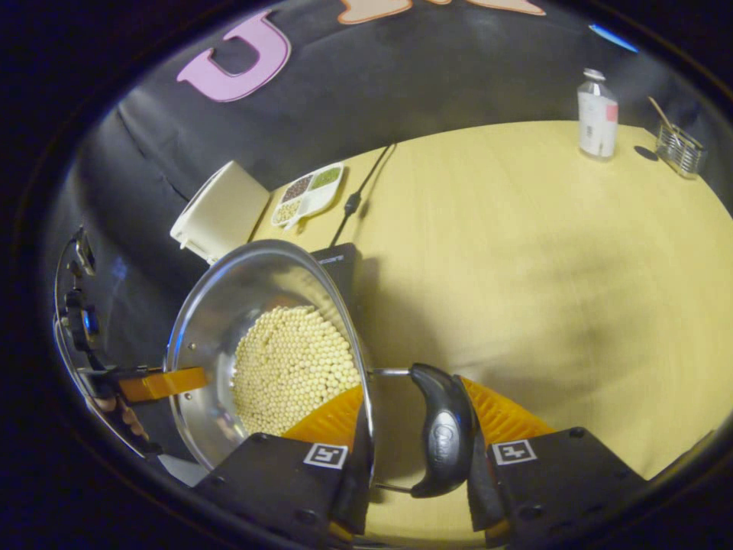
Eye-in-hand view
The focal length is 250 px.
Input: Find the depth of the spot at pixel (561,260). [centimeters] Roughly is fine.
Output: 19cm
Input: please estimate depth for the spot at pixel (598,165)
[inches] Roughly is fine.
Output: 8in
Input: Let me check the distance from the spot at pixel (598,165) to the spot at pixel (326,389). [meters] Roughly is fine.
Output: 0.49m
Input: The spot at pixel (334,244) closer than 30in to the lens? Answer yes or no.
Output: Yes
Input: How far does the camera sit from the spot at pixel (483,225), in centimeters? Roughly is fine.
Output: 26cm
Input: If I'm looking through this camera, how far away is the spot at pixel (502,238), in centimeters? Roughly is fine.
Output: 24cm
